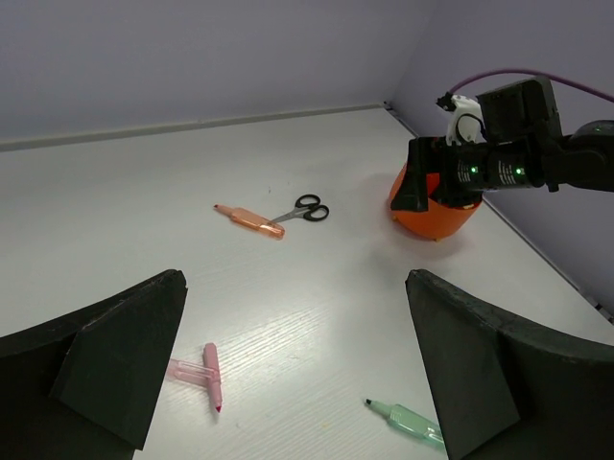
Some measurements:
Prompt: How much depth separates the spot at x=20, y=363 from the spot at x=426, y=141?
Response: Roughly 427 millimetres farther from the camera.

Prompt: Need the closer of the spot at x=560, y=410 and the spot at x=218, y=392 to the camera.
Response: That would be the spot at x=560, y=410.

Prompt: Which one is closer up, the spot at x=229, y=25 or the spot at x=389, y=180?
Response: I'd say the spot at x=229, y=25.

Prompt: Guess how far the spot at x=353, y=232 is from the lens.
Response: Approximately 640 millimetres.

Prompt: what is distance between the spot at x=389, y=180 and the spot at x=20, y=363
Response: I get 747 millimetres.

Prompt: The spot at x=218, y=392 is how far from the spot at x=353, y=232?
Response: I'd say 342 millimetres.

